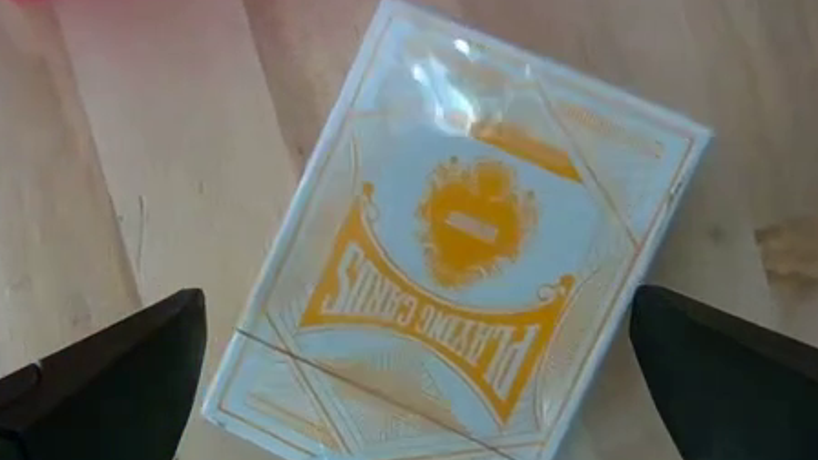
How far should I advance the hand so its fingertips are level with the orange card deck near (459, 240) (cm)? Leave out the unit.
1.0
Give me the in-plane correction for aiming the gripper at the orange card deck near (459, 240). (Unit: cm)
0.7 to the right / 1.0 up
